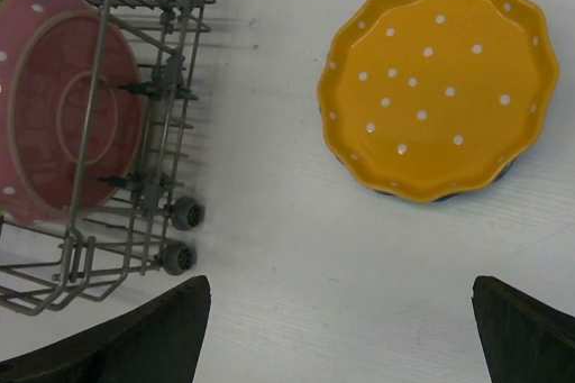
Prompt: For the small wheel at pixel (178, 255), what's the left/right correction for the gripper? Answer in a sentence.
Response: For the fingers to line up with the small wheel at pixel (178, 255), the hand should shift 16.4 cm to the left.

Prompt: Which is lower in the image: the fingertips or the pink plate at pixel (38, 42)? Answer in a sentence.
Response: The fingertips are lower in the image.

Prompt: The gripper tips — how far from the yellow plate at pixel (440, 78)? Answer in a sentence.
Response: The gap between the jaw tips and the yellow plate at pixel (440, 78) is about 27.2 cm.

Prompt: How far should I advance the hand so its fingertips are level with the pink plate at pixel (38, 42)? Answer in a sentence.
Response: Projected onto the approach axis, the distance from the fingertips to the pink plate at pixel (38, 42) comes to 21.6 cm.

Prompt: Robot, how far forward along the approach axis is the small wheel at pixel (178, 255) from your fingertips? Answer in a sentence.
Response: The approach depth from the fingertips to the small wheel at pixel (178, 255) is about 18.7 cm.

